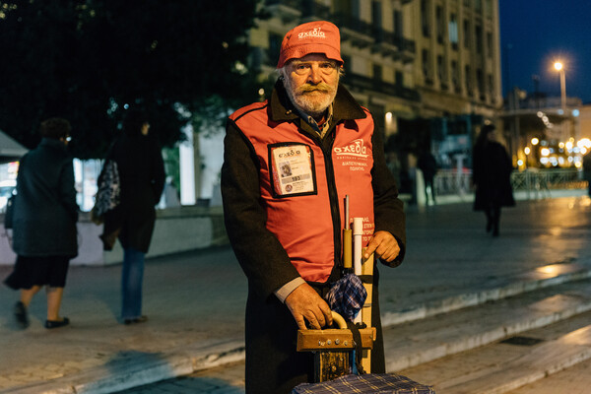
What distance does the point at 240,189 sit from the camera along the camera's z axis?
2.59 m

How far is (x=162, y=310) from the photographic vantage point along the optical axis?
711 centimetres

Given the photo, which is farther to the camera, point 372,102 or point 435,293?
point 372,102

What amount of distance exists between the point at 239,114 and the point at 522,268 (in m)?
7.40

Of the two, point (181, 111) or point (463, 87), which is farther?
point (463, 87)

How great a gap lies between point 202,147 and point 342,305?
29.3 m

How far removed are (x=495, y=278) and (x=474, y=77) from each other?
50.9m

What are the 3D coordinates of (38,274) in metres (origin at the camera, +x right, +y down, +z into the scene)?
(-2.11, 0.64, 6.29)

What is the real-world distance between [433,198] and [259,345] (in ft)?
82.0

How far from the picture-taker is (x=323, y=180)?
2.62 m

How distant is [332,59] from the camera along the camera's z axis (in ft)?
8.78

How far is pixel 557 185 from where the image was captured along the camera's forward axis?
123 feet

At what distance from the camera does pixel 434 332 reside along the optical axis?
6.20 meters

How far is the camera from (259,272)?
2.54 meters

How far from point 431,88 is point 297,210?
162 ft

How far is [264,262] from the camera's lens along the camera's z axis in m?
2.53

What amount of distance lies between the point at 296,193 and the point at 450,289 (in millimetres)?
5677

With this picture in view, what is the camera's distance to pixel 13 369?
4930mm

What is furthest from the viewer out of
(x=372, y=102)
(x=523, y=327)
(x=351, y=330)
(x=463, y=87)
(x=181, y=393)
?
(x=463, y=87)

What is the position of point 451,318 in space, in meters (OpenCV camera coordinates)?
(1.40, 1.09, 6.88)

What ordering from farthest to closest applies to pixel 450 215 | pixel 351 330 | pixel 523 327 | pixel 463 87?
pixel 463 87, pixel 450 215, pixel 523 327, pixel 351 330

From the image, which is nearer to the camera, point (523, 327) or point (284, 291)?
point (284, 291)

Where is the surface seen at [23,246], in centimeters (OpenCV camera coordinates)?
(-223, 41, 627)
